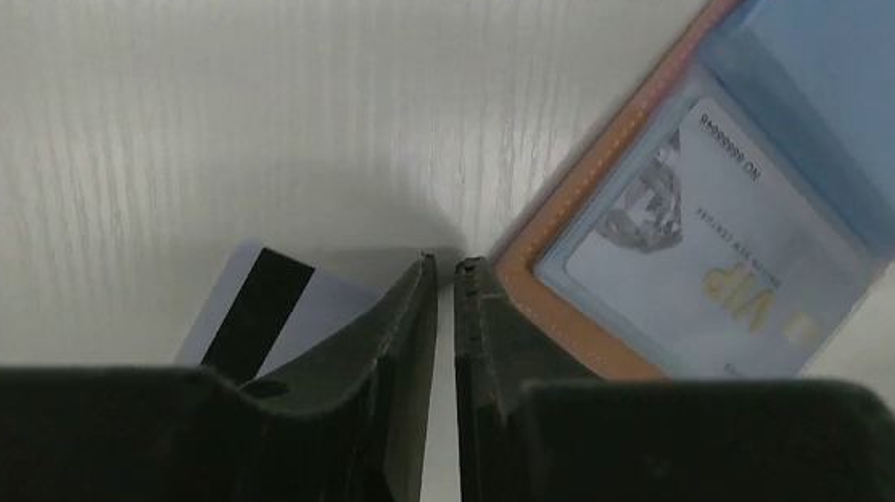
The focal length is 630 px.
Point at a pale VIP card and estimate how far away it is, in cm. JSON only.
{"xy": [715, 267], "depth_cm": 16.3}
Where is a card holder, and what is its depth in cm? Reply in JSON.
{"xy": [844, 29], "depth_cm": 15.2}
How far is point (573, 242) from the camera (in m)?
0.15
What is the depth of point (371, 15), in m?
0.13
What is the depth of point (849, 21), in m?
0.15
